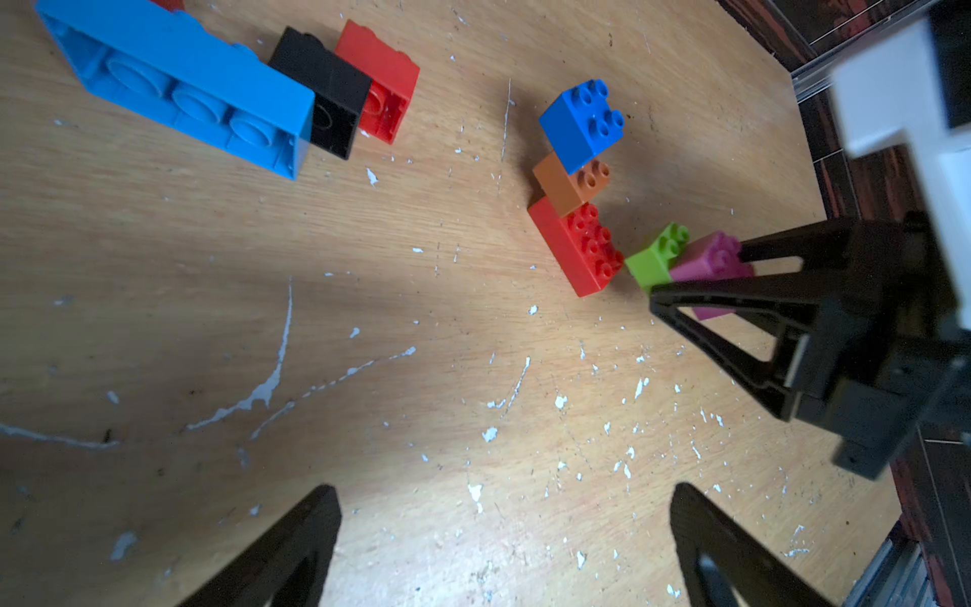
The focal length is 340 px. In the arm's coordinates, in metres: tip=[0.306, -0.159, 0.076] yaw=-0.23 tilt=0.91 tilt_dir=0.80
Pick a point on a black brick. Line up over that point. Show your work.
Black brick: at (326, 88)
Spot straight below the gripper: (411, 466)
Gap right in the image ≈ -0.055 m
Gap up in the image ≈ 0.133 m
Image right, in the arm's axes = (cos(yaw), sin(yaw)) = (cos(-0.23), sin(-0.23)) = (0.974, -0.228)
Image up, in the arm's axes = (-sin(yaw), cos(yaw)) = (0.228, 0.974)
Move = gap right · image right + gap up · image up = -0.055 · (0.974, -0.228) + 0.133 · (0.228, 0.974) = (-0.023, 0.142) m
New position = tip + move = (0.306, -0.159) + (-0.023, 0.142) = (0.283, -0.017) m
Length of the move = √((-0.023)² + 0.142²) = 0.144 m
Lined up before moving (within 0.02 m)? 0.144 ≥ 0.02, so no
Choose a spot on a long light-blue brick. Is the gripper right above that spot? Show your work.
Long light-blue brick: at (178, 83)
Spot straight below the gripper: (411, 466)
Gap right in the image ≈ -0.096 m
Gap up in the image ≈ 0.120 m
Image right, in the arm's axes = (cos(yaw), sin(yaw)) = (cos(-0.23), sin(-0.23)) = (0.974, -0.228)
Image up, in the arm's axes = (-sin(yaw), cos(yaw)) = (0.228, 0.974)
Move = gap right · image right + gap up · image up = -0.096 · (0.974, -0.228) + 0.120 · (0.228, 0.974) = (-0.066, 0.139) m
New position = tip + move = (0.306, -0.159) + (-0.066, 0.139) = (0.240, -0.020) m
Length of the move = √((-0.066)² + 0.139²) = 0.154 m
Lined up (within 0.02 m)? 0.154 ≥ 0.02, so no
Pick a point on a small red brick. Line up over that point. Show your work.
Small red brick: at (383, 78)
Spot straight below the gripper: (411, 466)
Gap right in the image ≈ -0.035 m
Gap up in the image ≈ 0.149 m
Image right, in the arm's axes = (cos(yaw), sin(yaw)) = (cos(-0.23), sin(-0.23)) = (0.974, -0.228)
Image up, in the arm's axes = (-sin(yaw), cos(yaw)) = (0.228, 0.974)
Move = gap right · image right + gap up · image up = -0.035 · (0.974, -0.228) + 0.149 · (0.228, 0.974) = (0.000, 0.153) m
New position = tip + move = (0.306, -0.159) + (0.000, 0.153) = (0.306, -0.006) m
Length of the move = √(0.000² + 0.153²) = 0.153 m
Lined up before moving (within 0.02 m)? 0.153 ≥ 0.02, so no
